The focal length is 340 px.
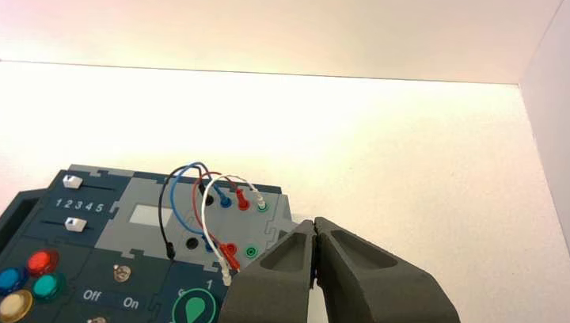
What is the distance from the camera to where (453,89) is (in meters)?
0.581

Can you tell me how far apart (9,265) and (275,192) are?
30.6 centimetres

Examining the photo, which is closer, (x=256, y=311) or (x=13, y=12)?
(x=256, y=311)

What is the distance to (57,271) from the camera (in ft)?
1.208

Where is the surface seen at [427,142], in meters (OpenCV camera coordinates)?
(0.223, -0.030, 0.521)

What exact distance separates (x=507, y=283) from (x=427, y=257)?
0.094 m

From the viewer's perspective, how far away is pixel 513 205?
443mm

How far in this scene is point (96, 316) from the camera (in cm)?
33.6

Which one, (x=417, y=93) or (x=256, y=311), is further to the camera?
(x=417, y=93)

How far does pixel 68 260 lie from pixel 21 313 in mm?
61

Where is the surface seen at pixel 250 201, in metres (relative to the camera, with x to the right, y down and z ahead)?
(-0.040, 0.048, 0.400)

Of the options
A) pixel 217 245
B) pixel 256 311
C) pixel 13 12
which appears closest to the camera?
pixel 256 311

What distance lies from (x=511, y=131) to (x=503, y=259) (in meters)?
0.222

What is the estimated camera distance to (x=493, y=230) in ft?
1.397

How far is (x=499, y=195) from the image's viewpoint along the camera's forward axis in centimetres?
45.4

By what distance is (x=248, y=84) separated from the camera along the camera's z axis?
0.655 m

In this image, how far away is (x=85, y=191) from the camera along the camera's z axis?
1.406 ft

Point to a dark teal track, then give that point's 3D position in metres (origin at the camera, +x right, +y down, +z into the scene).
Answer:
[72, 182], at (-0.272, 0.027, 0.437)
